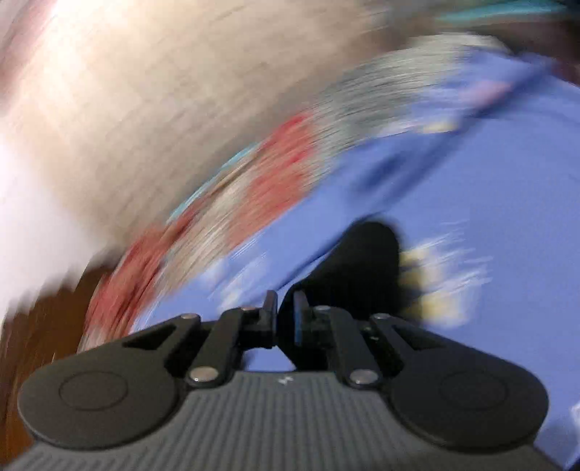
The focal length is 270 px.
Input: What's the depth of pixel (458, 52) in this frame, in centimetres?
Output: The camera is 35.3 cm from pixel (458, 52).
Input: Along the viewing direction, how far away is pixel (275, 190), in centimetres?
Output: The camera is 59.0 cm from pixel (275, 190).
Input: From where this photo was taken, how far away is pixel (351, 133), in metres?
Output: Around 0.491 m.
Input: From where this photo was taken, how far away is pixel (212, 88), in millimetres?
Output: It's roughly 1101 mm from the lens.
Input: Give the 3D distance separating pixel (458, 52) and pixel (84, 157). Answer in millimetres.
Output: My estimate is 1651 mm.
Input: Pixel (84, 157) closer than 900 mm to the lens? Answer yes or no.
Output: no
